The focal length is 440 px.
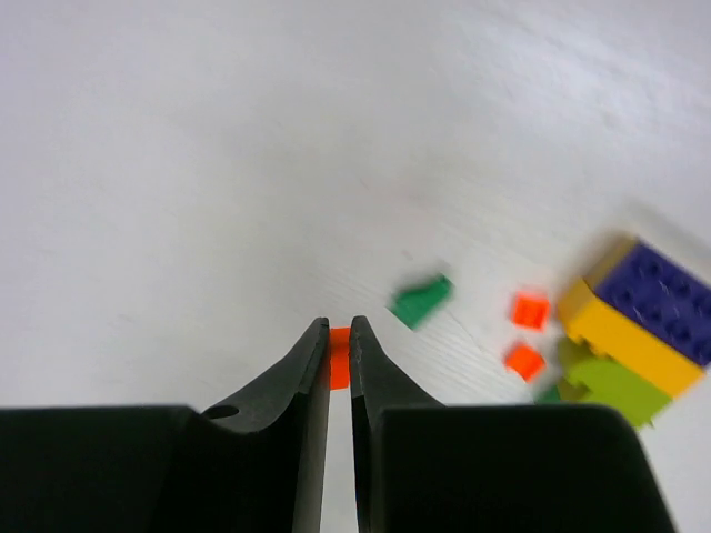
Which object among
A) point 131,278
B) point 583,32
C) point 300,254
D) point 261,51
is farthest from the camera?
point 131,278

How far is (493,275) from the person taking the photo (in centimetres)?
23.8

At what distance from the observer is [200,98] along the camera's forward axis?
243 mm

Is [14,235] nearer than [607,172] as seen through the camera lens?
No

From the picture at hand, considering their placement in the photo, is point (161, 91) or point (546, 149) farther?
point (161, 91)

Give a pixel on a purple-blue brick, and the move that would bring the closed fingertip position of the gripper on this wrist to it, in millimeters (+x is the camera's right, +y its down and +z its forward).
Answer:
(666, 291), offset (144, -9, 47)

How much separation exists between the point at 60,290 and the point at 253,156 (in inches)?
7.29

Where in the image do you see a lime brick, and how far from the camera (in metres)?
[621, 389], 0.212 metres

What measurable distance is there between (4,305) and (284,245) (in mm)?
238

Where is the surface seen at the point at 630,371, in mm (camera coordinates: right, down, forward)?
(131, 49, 208)

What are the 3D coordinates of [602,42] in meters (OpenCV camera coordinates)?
(0.109, -0.101, 0.193)

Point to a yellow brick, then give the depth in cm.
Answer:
(617, 334), 20.4 cm

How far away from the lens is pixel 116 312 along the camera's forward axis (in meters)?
0.31

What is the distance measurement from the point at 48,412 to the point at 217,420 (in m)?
0.04

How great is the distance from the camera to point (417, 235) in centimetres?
24.1

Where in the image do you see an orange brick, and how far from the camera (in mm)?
[339, 360], 146 mm

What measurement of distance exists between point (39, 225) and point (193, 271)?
4.65 inches

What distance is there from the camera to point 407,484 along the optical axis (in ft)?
0.12

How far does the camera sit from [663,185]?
0.21 meters

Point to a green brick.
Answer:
[421,301]

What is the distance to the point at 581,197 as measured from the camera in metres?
0.22

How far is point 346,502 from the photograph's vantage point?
31.5cm
